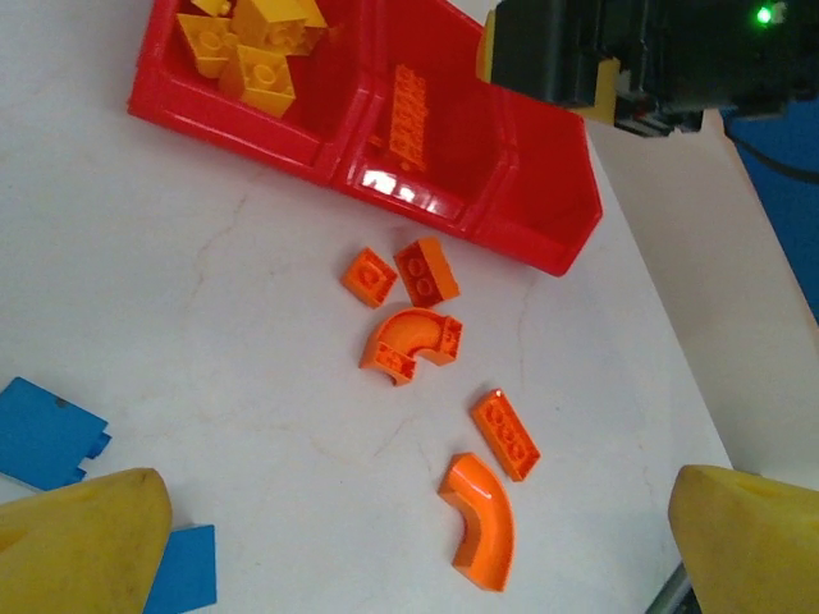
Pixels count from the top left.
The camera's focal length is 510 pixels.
For alignment with the blue brick at 46,434, would you move the gripper left or right?
left
can u tell if the orange arch at 470,489 is left or right of gripper
right
How much lateral travel brings the tool tip in line with the orange brick at 495,418?
right: 61 millimeters
If the gripper moves 60 millimeters in the direction it points, is it still short of the blue brick at 46,434, or not? (Y/N)
Y
